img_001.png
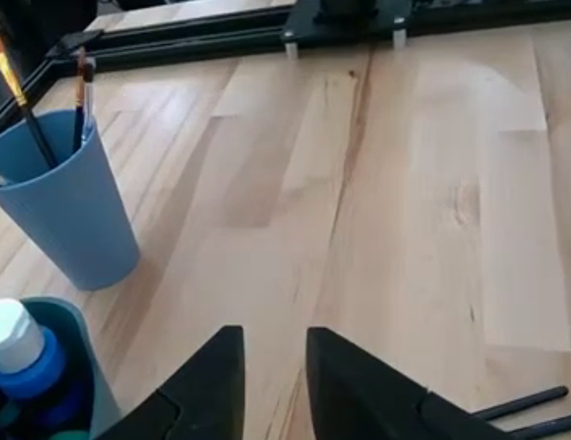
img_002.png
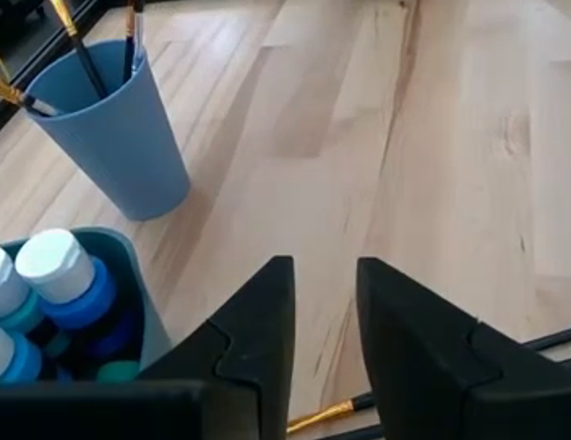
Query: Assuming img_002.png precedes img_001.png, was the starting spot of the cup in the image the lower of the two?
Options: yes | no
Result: no
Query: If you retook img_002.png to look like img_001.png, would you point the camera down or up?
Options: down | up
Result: up
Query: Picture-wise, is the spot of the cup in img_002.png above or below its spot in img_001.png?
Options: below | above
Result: above
